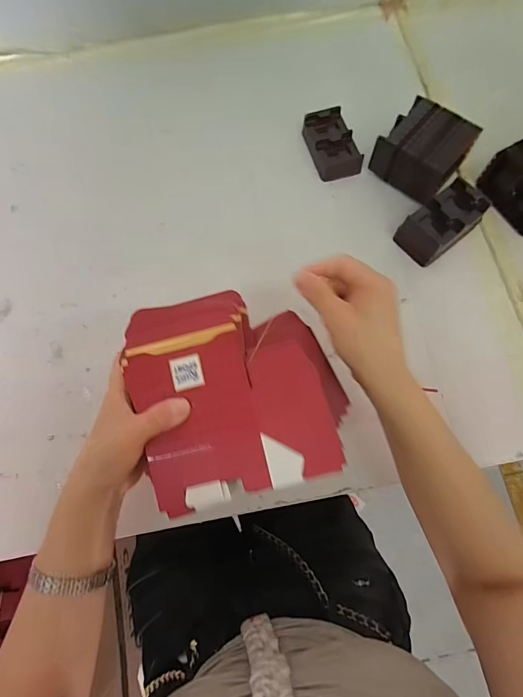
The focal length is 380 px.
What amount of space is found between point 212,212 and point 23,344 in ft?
0.93

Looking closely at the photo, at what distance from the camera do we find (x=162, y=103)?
622mm

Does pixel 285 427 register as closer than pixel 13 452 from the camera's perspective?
Yes

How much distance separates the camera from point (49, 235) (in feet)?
1.60

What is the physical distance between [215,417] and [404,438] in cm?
15.4

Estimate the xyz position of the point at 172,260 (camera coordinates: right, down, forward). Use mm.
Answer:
(-112, -110, 480)

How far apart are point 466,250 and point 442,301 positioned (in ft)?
0.25

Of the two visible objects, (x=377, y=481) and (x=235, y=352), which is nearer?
(x=235, y=352)

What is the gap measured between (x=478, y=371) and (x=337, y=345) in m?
0.22

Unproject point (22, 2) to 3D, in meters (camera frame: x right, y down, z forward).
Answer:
(-0.342, -0.495, 0.549)

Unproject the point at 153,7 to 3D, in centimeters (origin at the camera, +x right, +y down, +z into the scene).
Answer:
(-16.7, -52.6, 59.1)

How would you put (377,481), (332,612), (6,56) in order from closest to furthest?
(377,481) → (332,612) → (6,56)

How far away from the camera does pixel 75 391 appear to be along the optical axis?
429 millimetres

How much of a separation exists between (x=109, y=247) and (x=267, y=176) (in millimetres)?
234

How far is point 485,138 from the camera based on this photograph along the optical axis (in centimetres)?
55.4

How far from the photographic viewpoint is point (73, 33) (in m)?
0.58

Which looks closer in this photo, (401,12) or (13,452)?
(13,452)

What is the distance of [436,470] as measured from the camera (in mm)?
304

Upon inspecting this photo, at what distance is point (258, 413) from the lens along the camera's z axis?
307mm

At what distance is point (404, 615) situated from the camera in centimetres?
48.0

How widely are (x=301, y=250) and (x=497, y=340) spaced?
9.96 inches

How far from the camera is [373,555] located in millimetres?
541

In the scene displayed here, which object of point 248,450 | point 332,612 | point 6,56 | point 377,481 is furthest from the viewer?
point 6,56
